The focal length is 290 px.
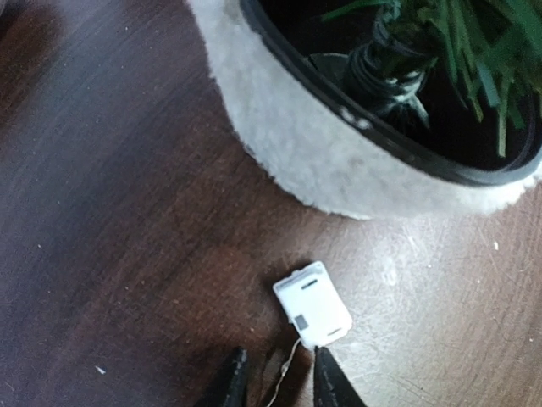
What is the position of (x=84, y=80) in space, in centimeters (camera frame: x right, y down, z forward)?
(-9.3, -6.3, 10.5)

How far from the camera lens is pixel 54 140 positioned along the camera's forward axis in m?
0.098

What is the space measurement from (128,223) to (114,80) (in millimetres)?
68

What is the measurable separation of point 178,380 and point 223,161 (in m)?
0.086

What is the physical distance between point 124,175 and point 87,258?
36 mm

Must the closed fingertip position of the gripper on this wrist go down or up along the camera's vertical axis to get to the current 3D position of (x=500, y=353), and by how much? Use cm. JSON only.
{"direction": "down", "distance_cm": 2.5}

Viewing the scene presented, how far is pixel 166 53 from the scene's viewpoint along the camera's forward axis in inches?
4.46

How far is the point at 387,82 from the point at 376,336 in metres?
0.094

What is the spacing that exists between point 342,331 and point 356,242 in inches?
1.38

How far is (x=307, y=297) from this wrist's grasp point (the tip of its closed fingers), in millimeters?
25

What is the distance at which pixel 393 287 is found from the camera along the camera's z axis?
0.109 metres

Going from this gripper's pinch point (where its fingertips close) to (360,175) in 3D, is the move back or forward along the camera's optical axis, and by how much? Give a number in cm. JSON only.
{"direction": "back", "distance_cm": 3.9}

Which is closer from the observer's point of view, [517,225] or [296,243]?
[296,243]

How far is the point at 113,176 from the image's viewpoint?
0.329 feet

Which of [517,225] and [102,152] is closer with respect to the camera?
[102,152]

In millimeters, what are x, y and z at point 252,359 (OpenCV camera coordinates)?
(-10, 54, 96)

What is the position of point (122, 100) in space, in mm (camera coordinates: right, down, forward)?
(-69, -49, 106)

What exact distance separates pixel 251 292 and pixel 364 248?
0.047 metres

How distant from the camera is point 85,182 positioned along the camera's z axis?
0.098m

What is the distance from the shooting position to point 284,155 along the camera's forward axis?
0.234ft

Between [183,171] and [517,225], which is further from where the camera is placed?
[517,225]

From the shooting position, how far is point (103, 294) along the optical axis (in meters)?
0.092

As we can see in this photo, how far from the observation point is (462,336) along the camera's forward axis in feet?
0.360

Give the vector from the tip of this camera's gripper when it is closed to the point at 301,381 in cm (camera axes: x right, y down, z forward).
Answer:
(0.7, 1.2, 0.4)

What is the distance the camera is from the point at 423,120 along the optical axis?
0.091 m
